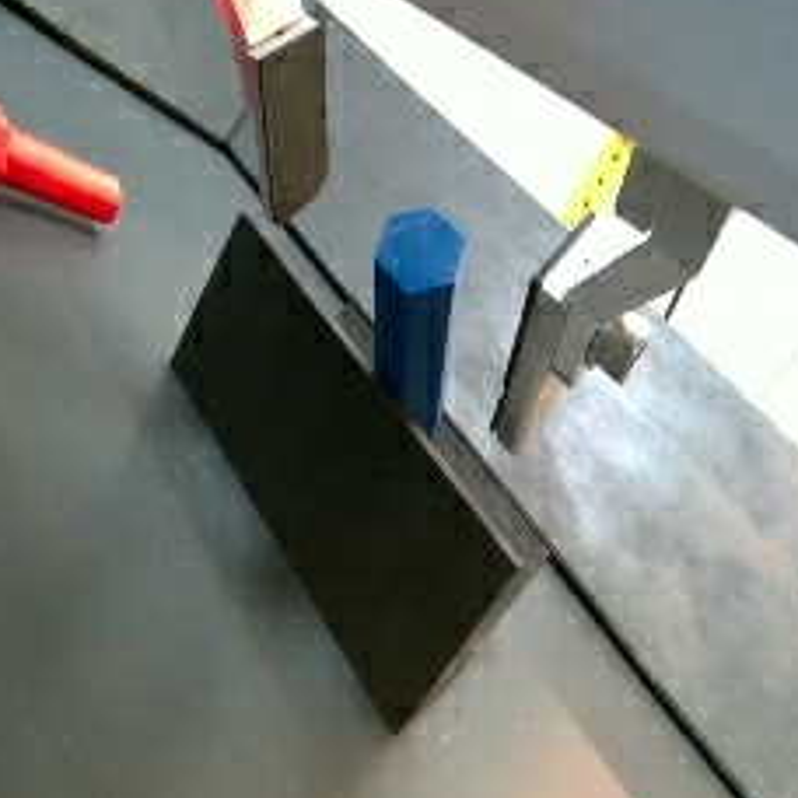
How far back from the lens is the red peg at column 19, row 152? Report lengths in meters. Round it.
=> About 0.18 meters.
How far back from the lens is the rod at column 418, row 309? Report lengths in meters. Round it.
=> About 0.13 meters.
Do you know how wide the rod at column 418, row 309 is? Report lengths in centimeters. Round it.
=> About 2 centimeters.
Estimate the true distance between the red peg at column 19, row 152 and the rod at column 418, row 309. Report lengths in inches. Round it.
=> About 6 inches.
